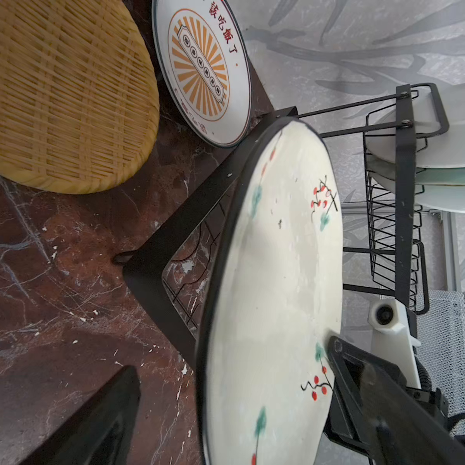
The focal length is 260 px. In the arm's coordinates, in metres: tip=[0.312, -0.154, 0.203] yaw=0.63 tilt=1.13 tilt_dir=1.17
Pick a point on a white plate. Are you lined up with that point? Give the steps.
White plate: at (201, 50)
Where the gripper would land, going straight down: (226, 376)
Offset right in the image ≈ 0.190 m (as if seen from straight overhead; perspective puts the point's pixel left of the landing spot)
Offset up in the image ≈ 0.280 m
Image right, in the arm's axes = (cos(yaw), sin(yaw)) = (cos(0.63), sin(0.63)) = (0.808, 0.589)
Image up, in the arm's axes = (-sin(yaw), cos(yaw)) = (-0.589, 0.808)
Move = offset right × image right + offset up × image up = 0.190 × (0.808, 0.589) + 0.280 × (-0.589, 0.808) = (-0.011, 0.338) m
New position = tip + move = (0.312, -0.154) + (-0.011, 0.338) = (0.301, 0.184) m
Length of the move = √((-0.011)² + 0.338²) = 0.338 m
Lined up (within 0.02 m)? 0.338 ≥ 0.02, so no
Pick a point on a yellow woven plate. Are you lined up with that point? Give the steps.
Yellow woven plate: at (28, 80)
Where the gripper would land, going straight down: (226, 376)
Offset right in the image ≈ 0.003 m
Offset up in the image ≈ 0.151 m
Image right, in the arm's axes = (cos(yaw), sin(yaw)) = (cos(0.63), sin(0.63)) = (0.808, 0.589)
Image up, in the arm's axes = (-sin(yaw), cos(yaw)) = (-0.589, 0.808)
Move = offset right × image right + offset up × image up = 0.003 × (0.808, 0.589) + 0.151 × (-0.589, 0.808) = (-0.087, 0.124) m
New position = tip + move = (0.312, -0.154) + (-0.087, 0.124) = (0.225, -0.030) m
Length of the move = √((-0.087)² + 0.124²) = 0.151 m
Lined up (within 0.02 m)? 0.151 ≥ 0.02, so no
